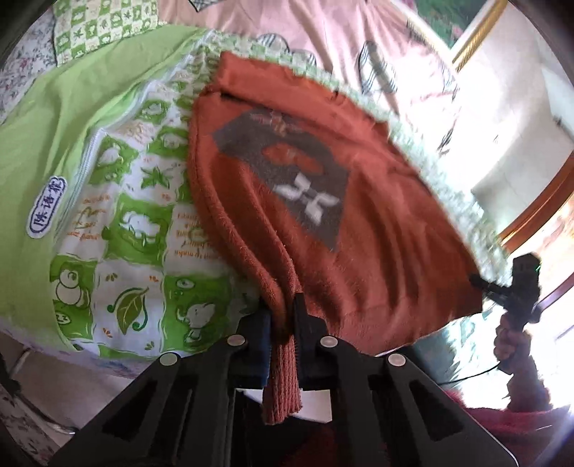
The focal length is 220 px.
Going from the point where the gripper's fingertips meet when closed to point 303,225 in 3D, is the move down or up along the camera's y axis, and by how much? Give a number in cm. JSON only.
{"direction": "up", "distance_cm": 4.8}

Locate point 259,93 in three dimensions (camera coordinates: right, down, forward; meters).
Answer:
(-0.034, -0.219, 0.274)

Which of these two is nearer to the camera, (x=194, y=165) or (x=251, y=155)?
(x=194, y=165)

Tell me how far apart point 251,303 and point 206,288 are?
1.08 inches

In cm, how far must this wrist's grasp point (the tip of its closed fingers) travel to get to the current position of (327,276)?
4.1

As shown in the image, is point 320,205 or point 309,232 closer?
point 309,232

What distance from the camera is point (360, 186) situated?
253 millimetres

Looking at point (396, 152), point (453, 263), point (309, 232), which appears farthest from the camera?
point (396, 152)

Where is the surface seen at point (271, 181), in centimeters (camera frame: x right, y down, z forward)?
(-0.9, -5.0, 18.0)

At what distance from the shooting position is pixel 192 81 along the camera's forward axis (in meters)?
0.246

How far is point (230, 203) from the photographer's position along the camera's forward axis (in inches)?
5.68

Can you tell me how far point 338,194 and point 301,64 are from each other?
505 mm

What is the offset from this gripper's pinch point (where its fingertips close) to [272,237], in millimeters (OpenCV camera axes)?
(-6, -38, 8)

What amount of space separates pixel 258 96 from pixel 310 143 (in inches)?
4.26

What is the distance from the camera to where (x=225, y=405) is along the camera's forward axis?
0.158 ft

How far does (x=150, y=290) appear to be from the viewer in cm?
10.1

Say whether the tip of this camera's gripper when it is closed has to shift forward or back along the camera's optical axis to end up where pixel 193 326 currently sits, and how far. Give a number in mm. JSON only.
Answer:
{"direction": "back", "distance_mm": 24}

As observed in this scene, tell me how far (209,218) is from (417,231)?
0.269 meters

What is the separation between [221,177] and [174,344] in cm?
11.7

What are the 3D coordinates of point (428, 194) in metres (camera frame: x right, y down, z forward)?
(0.312, -0.101, 0.394)

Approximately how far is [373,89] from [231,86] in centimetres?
60.1

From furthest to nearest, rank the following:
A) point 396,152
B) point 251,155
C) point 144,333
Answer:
point 396,152
point 251,155
point 144,333

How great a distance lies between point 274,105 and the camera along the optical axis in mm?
270

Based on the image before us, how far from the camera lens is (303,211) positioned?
0.582ft

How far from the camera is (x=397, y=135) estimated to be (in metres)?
0.545

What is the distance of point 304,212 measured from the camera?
0.582ft

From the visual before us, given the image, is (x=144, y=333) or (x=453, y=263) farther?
(x=453, y=263)
